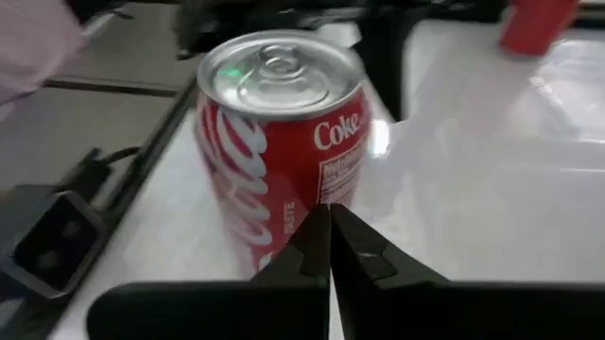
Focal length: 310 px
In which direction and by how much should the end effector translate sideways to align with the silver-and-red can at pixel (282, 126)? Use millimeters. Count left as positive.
16
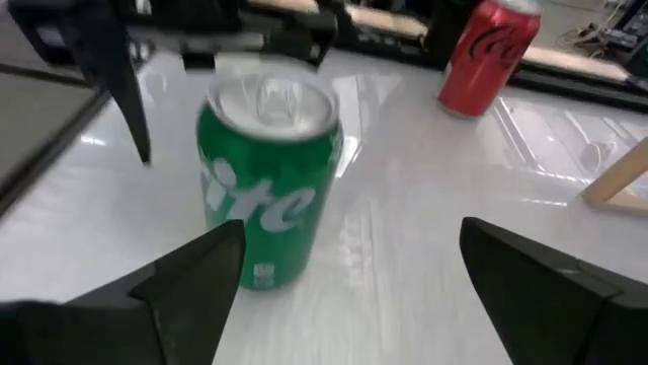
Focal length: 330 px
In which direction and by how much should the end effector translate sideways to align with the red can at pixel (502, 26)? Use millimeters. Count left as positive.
-160
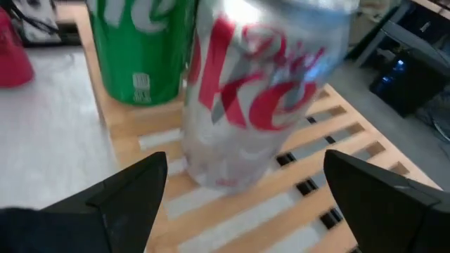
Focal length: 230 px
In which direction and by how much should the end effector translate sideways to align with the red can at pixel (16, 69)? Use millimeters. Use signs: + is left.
324
